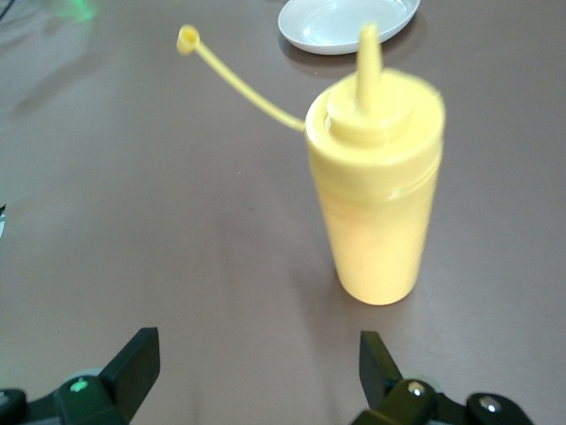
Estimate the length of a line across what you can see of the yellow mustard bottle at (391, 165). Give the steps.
True span ≈ 5.7 cm
Edges: (309, 158), (437, 170)
Span in pixels = √((437 − 309)² + (170 − 158)²) = 129 px
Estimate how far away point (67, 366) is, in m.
0.298
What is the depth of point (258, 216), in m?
0.340
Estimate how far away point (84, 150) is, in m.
0.474
